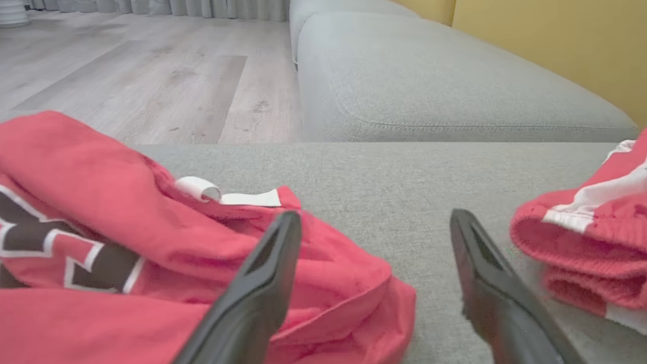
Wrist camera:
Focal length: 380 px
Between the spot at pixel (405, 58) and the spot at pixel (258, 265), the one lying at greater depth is the spot at pixel (405, 58).
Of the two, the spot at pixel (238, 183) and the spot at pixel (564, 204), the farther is the spot at pixel (238, 183).
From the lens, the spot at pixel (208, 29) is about 288.2 centimetres away.
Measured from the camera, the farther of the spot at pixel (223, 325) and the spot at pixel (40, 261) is the spot at pixel (40, 261).
